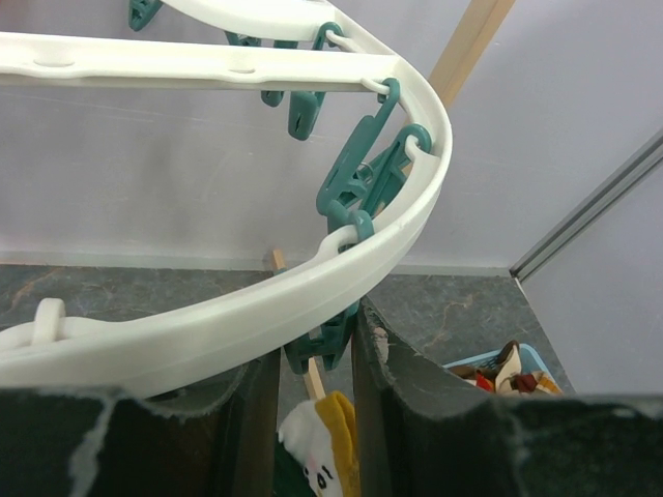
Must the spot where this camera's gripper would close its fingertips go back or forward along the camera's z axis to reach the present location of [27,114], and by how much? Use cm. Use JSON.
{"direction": "forward", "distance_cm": 29.2}

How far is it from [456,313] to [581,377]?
25.0 cm

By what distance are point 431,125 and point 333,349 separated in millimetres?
89

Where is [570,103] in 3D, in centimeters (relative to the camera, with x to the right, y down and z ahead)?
(30.9, -18.8, 58.3)

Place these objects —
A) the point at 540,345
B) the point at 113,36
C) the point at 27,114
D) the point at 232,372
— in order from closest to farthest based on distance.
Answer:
the point at 232,372
the point at 113,36
the point at 27,114
the point at 540,345

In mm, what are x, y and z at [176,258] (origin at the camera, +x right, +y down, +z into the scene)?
(-226, 15, 649)

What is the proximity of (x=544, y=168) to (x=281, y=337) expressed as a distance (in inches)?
26.79

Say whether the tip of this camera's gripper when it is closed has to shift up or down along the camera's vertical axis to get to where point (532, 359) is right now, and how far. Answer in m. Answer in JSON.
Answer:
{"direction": "down", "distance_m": 0.142}

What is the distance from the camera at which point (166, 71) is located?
0.481 ft

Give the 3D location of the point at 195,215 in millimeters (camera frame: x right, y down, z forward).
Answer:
(-184, -44, 602)

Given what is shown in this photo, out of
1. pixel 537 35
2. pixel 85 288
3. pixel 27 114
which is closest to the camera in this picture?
pixel 27 114

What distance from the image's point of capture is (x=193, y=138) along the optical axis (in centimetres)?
50.7

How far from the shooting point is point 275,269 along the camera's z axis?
2.249 ft

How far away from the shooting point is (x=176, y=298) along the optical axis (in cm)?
61.1

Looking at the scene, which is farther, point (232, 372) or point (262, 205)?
point (262, 205)

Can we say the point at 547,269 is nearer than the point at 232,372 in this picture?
No

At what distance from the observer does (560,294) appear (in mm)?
829

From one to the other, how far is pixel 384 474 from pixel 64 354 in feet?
0.180

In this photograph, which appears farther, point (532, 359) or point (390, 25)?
point (532, 359)

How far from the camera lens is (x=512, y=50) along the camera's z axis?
503 millimetres

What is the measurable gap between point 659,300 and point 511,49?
0.452 metres

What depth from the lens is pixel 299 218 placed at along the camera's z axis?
2.140ft

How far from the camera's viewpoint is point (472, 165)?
63.9 centimetres

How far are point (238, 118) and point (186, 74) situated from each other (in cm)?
36.5

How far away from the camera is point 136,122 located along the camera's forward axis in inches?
18.73

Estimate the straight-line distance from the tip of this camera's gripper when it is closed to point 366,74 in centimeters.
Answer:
9.5

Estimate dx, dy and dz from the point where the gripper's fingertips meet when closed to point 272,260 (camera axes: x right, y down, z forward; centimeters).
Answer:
(-8.6, 0.0, 54.5)
